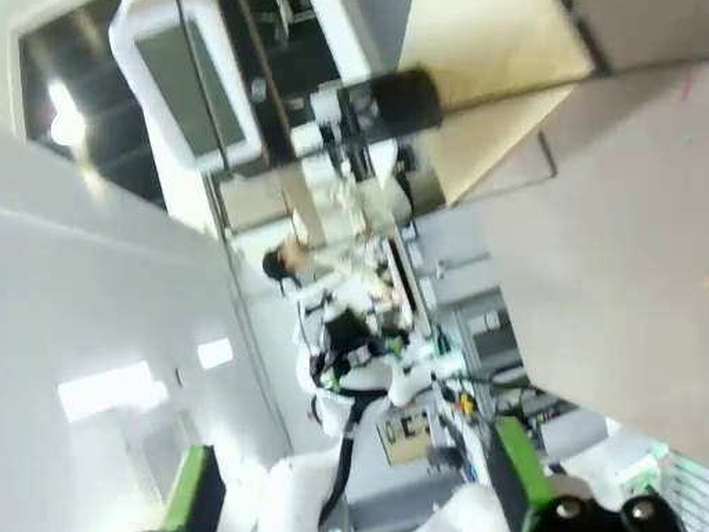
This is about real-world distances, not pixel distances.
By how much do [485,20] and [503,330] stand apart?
2.60m

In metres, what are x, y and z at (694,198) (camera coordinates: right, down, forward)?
(0.308, -0.064, 0.373)

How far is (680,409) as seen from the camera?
18.51 inches

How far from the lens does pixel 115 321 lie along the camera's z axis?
9.440 feet

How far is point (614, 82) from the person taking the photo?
434 millimetres

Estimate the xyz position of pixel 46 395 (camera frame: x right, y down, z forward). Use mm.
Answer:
(-1478, 611, 2001)

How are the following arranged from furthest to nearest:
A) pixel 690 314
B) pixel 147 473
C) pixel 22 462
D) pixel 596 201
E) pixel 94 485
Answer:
pixel 147 473
pixel 94 485
pixel 22 462
pixel 596 201
pixel 690 314

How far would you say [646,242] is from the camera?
1.560 ft

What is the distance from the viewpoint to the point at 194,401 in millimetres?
3679

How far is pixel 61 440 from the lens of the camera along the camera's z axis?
6.522 ft

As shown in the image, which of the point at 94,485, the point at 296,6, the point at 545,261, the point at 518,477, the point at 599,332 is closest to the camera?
the point at 518,477

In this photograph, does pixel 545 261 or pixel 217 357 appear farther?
pixel 217 357

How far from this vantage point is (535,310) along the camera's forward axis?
87.3 cm

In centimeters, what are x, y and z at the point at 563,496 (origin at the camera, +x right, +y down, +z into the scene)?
(4.7, 5.1, 9.5)

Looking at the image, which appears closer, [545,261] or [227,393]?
[545,261]

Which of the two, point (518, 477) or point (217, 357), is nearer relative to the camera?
point (518, 477)

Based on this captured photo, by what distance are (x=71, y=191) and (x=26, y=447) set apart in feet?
5.43

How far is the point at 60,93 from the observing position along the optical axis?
490.1 cm

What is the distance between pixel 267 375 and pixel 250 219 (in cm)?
198.9

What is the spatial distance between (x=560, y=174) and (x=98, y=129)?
558.7 centimetres

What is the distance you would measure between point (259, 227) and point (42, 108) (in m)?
3.12

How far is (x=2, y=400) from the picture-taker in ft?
5.54

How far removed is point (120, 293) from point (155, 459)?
1120mm
